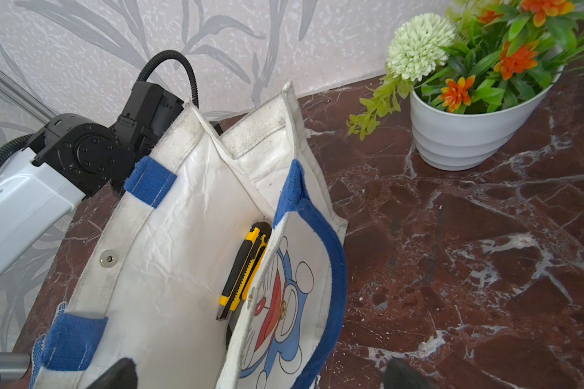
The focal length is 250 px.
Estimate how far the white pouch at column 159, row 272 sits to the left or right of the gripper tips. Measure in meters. Left: 0.109 m
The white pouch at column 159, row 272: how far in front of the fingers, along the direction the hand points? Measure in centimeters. About 16.3 cm
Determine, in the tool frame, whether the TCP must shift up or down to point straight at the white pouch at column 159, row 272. Down
